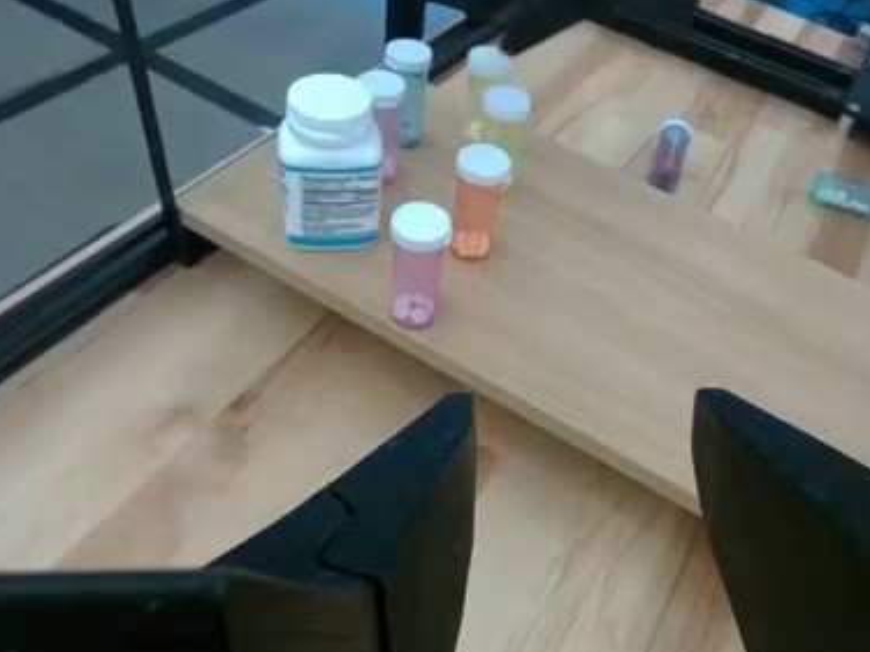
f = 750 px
Q: Lateral offset, tool tip to the vial at (486, 163)? Tell me briefly.
A: About 0.026 meters left, I think.
Q: how much further forward from the gripper tips to the vial at (486, 163)
Tell me briefly.
A: Estimated 0.274 meters.
